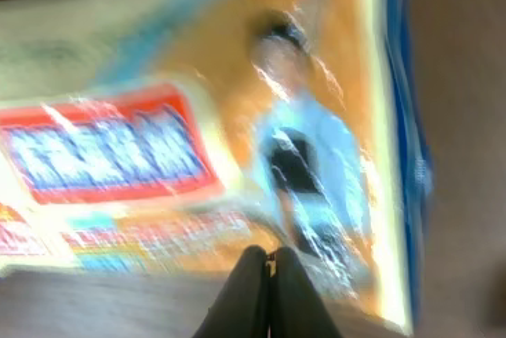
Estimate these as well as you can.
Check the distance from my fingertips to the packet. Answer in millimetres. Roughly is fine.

about 75 millimetres

